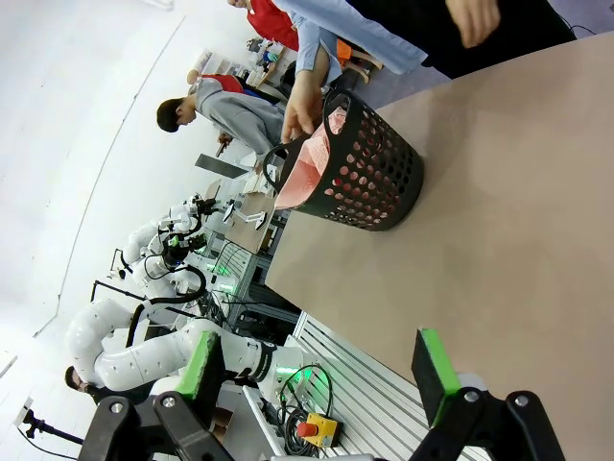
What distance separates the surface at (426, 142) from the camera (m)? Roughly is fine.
0.67 m.

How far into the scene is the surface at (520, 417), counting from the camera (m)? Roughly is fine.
0.07 m.

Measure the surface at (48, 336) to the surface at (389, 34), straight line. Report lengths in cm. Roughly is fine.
456 cm.

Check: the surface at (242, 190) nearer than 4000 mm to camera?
Yep.

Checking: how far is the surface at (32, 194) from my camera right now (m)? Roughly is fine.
3.04 m.

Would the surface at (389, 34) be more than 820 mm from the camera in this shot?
Nope.

